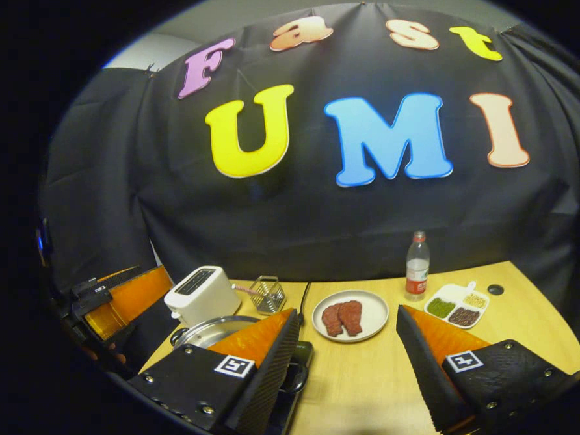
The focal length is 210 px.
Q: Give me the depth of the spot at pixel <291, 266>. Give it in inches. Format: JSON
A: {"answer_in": 28.2}
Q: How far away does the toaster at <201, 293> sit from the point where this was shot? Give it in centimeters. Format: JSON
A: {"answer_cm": 48.3}
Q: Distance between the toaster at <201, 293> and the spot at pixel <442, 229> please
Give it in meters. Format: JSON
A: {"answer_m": 0.719}
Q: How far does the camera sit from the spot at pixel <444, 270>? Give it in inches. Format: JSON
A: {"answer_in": 20.6}
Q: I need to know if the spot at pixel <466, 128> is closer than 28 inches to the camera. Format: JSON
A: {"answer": true}
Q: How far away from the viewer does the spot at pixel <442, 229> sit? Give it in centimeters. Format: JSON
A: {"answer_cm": 50.0}
